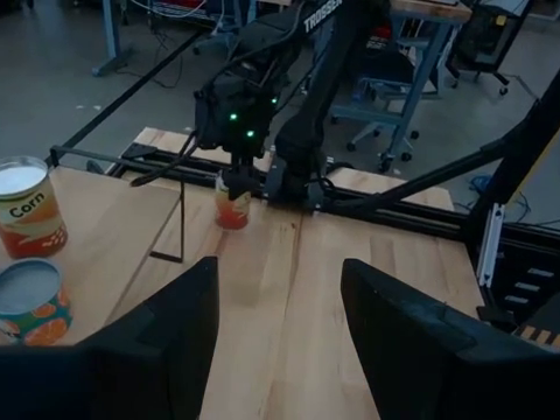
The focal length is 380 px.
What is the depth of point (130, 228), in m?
0.488
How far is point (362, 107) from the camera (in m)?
2.392
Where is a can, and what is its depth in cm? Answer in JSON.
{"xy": [13, 182], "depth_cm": 38.1}
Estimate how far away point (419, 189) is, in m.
0.716
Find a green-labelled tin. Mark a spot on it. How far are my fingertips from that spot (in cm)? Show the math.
Where the fingertips would meet: at (288, 279), depth ≈ 11.0 cm
Green-labelled tin: at (23, 296), depth ≈ 33.6 cm
Ahead = object depth - fingertip depth = 33.6 - 11.0 = 22.6 cm
Right of the fingertips ≈ -21.6 cm
Down from the fingertips ≈ 5.6 cm
Distance = √(ahead² + right² + down²) = √(22.6² + (-21.6)² + 5.6²) = 31.8 cm
